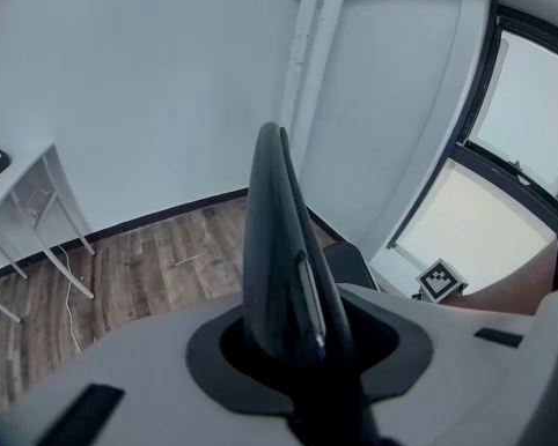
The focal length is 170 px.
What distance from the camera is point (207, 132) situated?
1.071m

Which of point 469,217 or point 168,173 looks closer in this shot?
point 469,217

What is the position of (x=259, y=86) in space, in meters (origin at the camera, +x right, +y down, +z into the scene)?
(-0.167, -0.958, 1.023)

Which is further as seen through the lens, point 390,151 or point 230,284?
point 230,284

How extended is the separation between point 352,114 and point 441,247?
3.652 feet

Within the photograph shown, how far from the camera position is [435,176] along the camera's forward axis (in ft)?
2.563

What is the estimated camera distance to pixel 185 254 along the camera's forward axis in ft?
3.633

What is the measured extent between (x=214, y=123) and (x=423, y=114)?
1.214 m

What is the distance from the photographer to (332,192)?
1.156 m

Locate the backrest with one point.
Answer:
[279,239]

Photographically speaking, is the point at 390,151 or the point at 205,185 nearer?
the point at 390,151

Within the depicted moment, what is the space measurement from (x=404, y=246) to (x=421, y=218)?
29.2 centimetres

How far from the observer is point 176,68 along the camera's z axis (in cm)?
71.3

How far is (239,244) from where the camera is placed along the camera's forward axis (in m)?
1.217

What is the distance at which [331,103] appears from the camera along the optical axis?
89.2 cm

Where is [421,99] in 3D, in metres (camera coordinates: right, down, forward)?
(0.605, -0.526, 0.486)

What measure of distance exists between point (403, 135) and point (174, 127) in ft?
4.265

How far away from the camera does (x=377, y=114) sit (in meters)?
0.688
